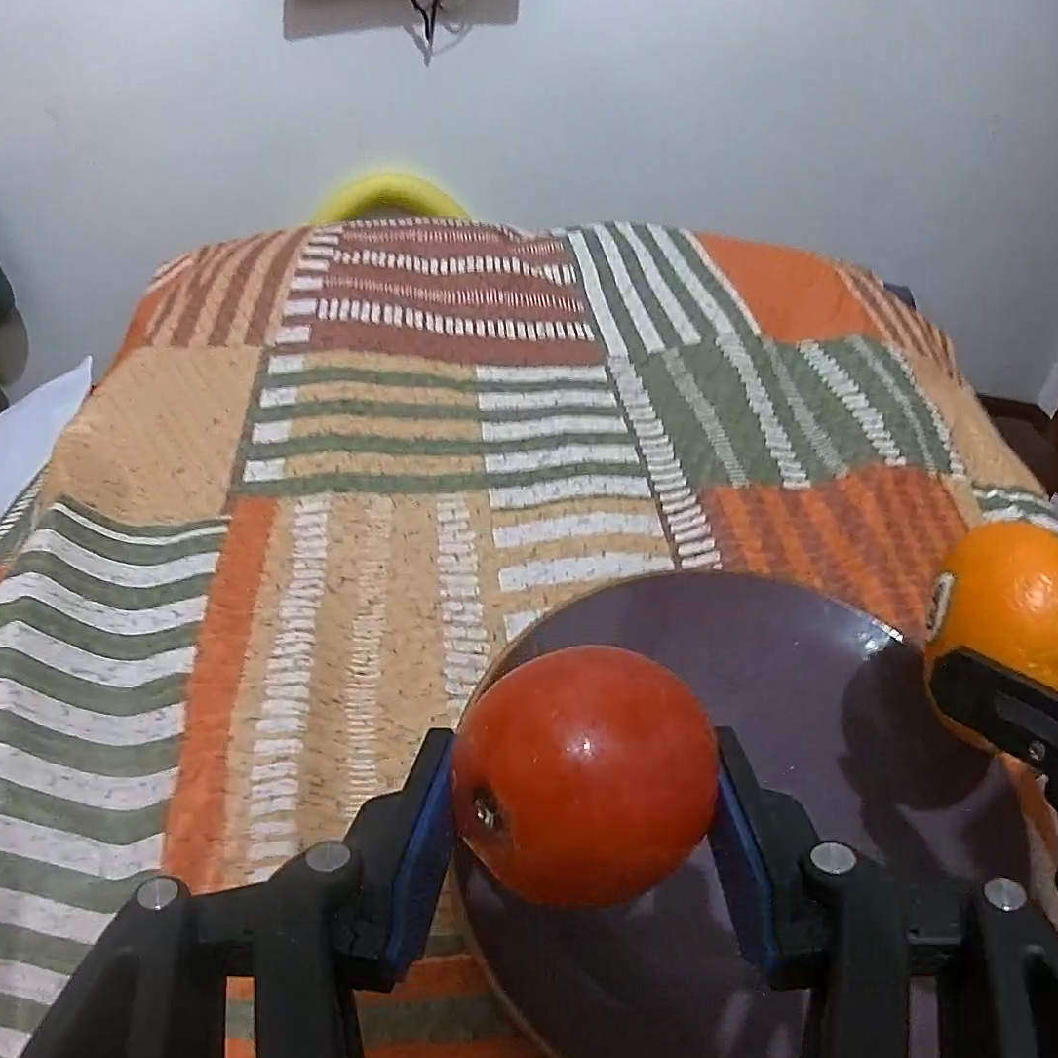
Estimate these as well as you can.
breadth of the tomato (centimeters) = 4.5
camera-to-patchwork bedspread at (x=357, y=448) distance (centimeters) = 26.5
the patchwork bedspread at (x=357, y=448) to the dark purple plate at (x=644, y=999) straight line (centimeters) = 25.2
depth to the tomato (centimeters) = 8.7
